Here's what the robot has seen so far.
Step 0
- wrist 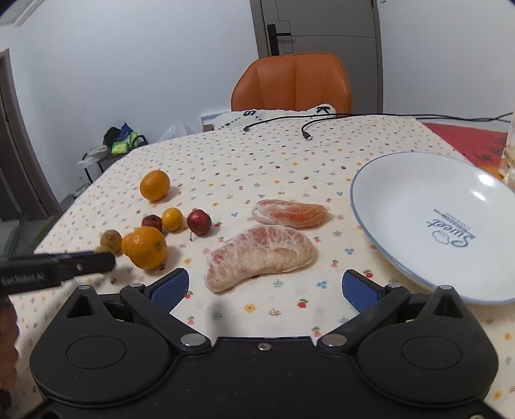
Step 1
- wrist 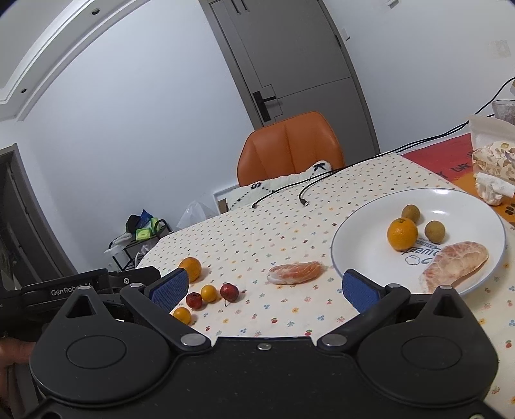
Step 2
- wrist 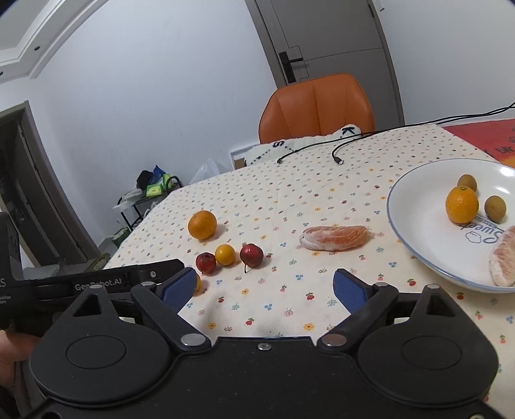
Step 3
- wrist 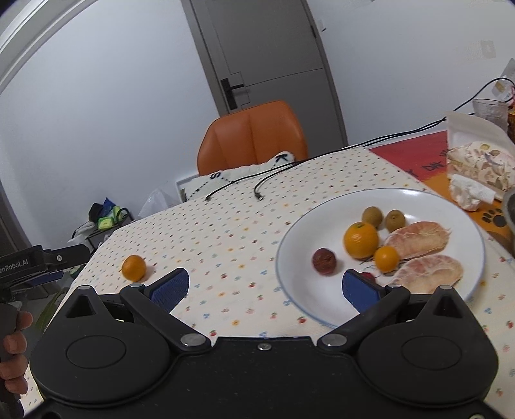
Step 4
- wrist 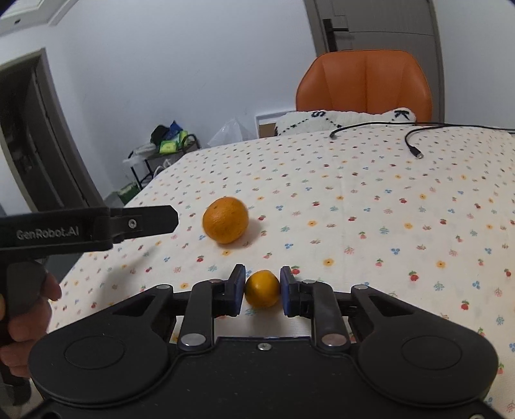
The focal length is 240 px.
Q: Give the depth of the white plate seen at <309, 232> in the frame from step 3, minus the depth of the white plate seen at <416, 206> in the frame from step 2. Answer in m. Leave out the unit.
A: 0.05
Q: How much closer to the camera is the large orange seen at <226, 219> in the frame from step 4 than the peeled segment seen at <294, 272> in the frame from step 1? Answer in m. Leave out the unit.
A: 0.08
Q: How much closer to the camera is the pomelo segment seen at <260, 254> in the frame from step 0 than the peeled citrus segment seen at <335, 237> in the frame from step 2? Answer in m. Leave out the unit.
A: 0.04
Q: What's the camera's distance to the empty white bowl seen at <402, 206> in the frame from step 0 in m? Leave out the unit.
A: 0.22
